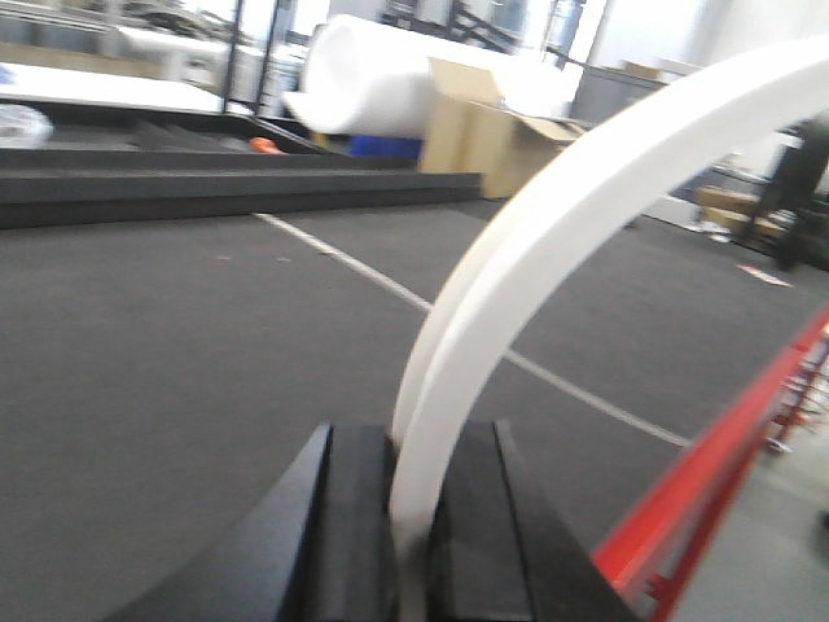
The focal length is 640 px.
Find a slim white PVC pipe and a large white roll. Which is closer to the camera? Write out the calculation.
Slim white PVC pipe: pixel (583, 195), depth ≈ 8.7 cm
Large white roll: pixel (376, 84), depth ≈ 199.0 cm
Compare the depths: 8.7 < 199.0
Answer: slim white PVC pipe
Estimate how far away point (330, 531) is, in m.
0.091
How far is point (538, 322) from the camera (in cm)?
105.4
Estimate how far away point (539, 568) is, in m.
0.079
